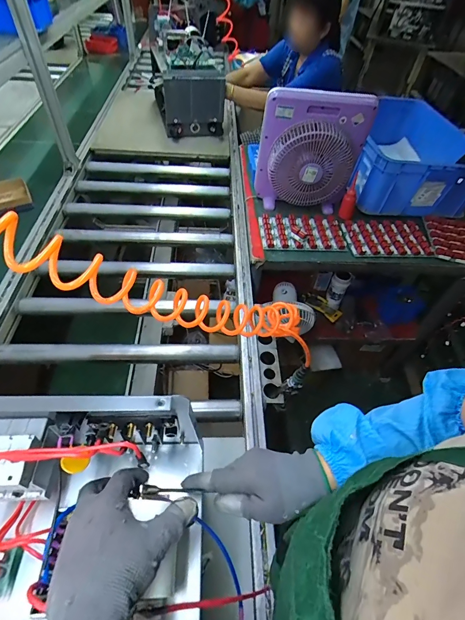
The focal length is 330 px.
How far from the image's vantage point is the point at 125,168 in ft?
4.325

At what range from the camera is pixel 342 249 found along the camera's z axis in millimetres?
1009

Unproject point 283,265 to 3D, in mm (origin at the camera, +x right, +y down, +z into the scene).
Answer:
(155, -136, 987)

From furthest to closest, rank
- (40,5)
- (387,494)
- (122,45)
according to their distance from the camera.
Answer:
(122,45) → (40,5) → (387,494)

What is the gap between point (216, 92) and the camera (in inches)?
53.41

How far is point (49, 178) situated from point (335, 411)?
1.239m

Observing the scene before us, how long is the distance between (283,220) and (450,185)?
55.1cm

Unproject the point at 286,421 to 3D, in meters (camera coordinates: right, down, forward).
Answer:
(0.224, 0.462, 1.350)

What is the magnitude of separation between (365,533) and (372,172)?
106.7 centimetres

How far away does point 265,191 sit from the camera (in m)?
1.111

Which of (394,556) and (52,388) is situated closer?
(394,556)

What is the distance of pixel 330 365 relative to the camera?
4.581 ft

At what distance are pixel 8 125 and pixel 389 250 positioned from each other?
63.97 inches

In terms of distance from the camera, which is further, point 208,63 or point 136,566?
point 208,63

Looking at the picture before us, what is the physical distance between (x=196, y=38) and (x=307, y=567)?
1.757 meters

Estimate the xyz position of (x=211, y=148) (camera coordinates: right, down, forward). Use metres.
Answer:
(-0.092, -0.693, 1.398)

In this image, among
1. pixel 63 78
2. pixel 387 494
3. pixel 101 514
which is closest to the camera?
pixel 387 494

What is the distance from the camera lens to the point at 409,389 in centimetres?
153.7

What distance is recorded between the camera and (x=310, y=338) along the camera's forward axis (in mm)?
1343

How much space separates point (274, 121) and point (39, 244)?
0.812 metres

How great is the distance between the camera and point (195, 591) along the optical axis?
0.335 meters

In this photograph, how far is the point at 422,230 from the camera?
3.557ft

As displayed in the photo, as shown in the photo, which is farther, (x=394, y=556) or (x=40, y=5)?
(x=40, y=5)
